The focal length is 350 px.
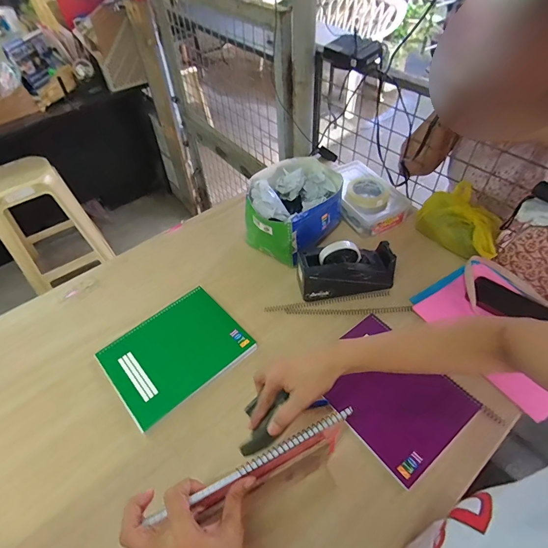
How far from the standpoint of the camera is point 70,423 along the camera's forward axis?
0.630 meters

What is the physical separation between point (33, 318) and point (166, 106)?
1.677 m

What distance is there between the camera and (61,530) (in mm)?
520

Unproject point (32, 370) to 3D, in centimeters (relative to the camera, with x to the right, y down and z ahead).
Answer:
(-48.6, 19.5, 70.9)

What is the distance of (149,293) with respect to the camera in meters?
0.811

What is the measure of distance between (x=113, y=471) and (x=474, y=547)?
54.1cm

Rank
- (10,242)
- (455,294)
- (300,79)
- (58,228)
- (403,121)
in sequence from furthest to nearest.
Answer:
(58,228) > (10,242) > (300,79) > (403,121) > (455,294)

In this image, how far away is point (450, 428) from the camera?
0.607 meters

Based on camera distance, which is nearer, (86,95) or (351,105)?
(351,105)

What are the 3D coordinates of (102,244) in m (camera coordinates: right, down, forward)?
(-1.065, -0.182, 2.189)

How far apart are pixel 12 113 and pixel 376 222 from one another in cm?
200.0

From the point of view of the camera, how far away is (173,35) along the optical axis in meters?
1.716

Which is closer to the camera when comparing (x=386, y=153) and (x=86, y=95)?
(x=386, y=153)

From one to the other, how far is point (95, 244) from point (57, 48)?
120.0cm

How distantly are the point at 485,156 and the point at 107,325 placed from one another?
3.123ft

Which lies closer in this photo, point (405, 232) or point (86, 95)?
point (405, 232)

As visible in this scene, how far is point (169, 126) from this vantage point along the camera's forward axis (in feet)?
7.112

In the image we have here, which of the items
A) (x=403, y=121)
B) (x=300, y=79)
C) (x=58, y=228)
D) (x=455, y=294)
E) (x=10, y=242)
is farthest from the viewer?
(x=58, y=228)

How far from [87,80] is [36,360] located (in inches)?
74.93

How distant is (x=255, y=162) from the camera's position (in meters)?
1.574

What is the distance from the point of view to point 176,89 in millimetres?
1983

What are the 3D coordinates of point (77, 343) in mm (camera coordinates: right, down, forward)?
(-415, 148, 742)

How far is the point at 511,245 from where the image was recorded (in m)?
0.770
